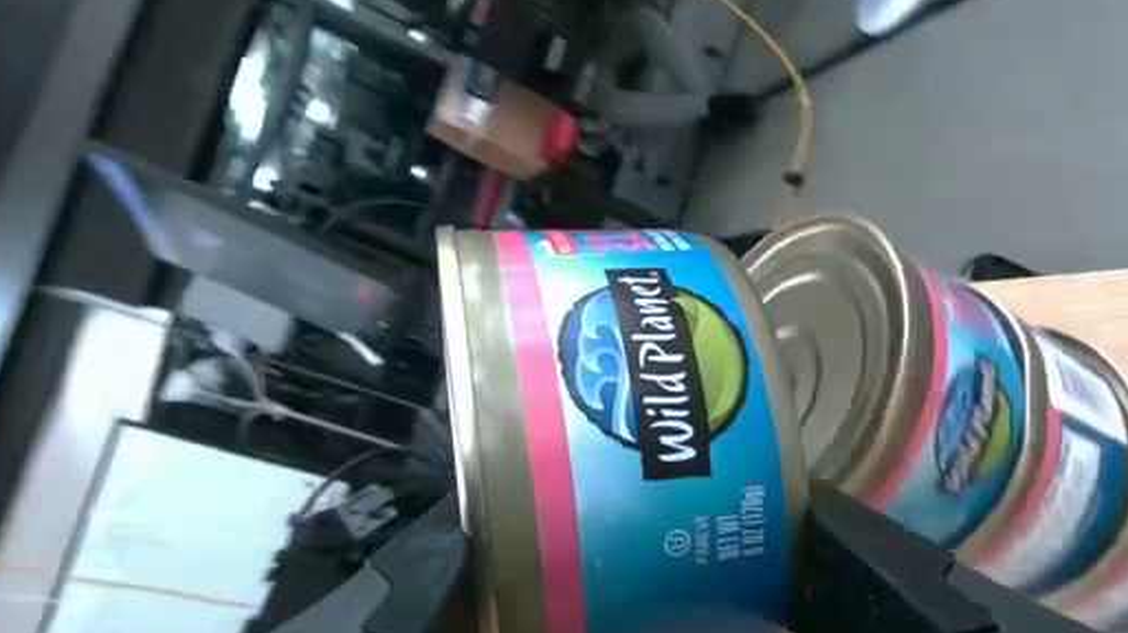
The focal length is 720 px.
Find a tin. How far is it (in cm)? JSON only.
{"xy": [636, 489], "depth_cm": 8.5}
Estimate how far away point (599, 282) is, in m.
0.094
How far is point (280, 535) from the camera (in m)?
2.844
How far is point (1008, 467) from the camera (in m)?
0.156
